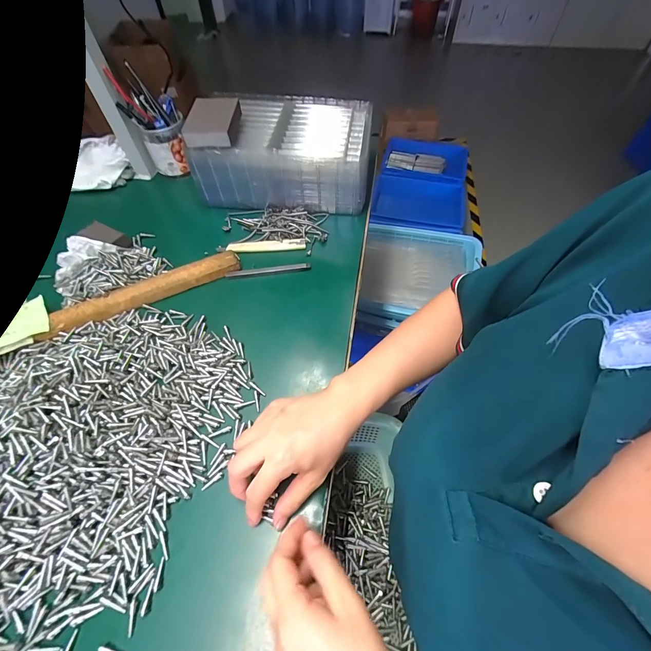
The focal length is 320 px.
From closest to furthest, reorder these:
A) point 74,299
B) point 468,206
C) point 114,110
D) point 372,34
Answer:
point 74,299 < point 114,110 < point 468,206 < point 372,34

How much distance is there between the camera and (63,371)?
14.23 inches

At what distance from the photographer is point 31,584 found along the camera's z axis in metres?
0.28

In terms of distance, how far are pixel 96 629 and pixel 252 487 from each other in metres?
0.16

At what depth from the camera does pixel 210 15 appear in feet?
6.52

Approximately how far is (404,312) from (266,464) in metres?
0.57

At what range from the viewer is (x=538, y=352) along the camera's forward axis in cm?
19.5

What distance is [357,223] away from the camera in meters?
0.55

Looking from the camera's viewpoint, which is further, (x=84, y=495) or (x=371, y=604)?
(x=371, y=604)

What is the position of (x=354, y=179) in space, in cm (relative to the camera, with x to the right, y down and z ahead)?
(4.3, -21.7, 48.4)

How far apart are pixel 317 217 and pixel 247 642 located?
1.712ft

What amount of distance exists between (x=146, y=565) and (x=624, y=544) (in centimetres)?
34.6

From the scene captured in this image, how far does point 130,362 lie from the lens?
0.39 metres

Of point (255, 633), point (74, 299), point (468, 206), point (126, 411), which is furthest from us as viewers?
point (468, 206)

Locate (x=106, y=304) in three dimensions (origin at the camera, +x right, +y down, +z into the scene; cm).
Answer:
(-29.3, -2.9, 43.5)

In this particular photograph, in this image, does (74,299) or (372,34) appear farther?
(372,34)

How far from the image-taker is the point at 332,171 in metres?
0.48

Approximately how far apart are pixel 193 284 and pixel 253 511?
31.2 cm

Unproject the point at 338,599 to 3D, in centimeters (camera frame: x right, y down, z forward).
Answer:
(0.9, 18.6, 22.0)

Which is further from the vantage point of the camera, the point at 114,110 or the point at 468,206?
the point at 468,206

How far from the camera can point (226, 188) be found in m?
0.52

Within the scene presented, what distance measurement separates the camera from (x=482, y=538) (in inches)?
7.07

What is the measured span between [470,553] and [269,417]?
0.621 feet
